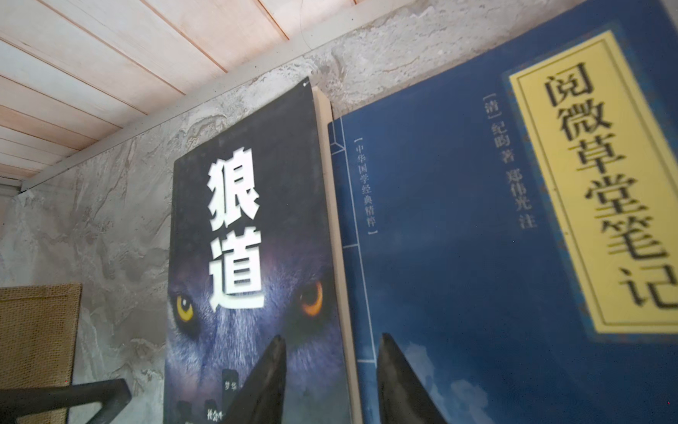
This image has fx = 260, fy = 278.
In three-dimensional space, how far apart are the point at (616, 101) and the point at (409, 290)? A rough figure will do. About 10 centimetres
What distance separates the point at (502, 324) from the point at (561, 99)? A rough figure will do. About 8 centimetres
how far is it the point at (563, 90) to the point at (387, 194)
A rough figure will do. About 8 centimetres
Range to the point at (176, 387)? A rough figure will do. About 18 centimetres
